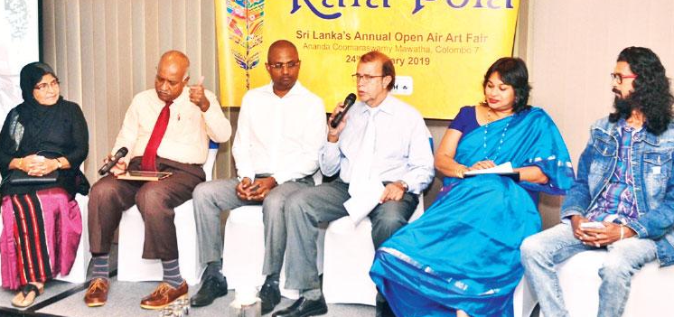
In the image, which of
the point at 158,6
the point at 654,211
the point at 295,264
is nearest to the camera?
the point at 654,211

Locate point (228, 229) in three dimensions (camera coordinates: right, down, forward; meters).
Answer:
(-0.55, 0.36, 3.68)

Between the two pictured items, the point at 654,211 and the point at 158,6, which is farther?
the point at 158,6

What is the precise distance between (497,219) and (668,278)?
69 cm

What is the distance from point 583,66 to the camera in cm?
364

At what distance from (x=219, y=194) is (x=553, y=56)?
1.81 metres

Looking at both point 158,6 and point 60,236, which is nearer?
point 60,236

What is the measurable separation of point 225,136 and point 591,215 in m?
1.90

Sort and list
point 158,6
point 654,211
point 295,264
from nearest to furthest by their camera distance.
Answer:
point 654,211 → point 295,264 → point 158,6

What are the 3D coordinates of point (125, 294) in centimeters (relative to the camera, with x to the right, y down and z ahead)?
(-104, 67, 362)

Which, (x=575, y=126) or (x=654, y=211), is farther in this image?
(x=575, y=126)

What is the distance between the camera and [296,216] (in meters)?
3.39

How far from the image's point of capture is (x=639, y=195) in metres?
2.91

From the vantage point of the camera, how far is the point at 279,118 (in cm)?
381

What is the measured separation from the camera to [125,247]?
3822mm

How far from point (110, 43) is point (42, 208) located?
1376 mm

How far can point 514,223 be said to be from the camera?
10.2 feet

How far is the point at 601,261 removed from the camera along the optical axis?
9.37 ft

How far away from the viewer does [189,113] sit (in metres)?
3.95

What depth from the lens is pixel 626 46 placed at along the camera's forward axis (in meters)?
3.54

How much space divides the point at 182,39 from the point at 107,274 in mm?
1499

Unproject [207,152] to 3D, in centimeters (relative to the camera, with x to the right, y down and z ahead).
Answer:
(-71, -3, 401)

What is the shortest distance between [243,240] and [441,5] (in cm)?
157
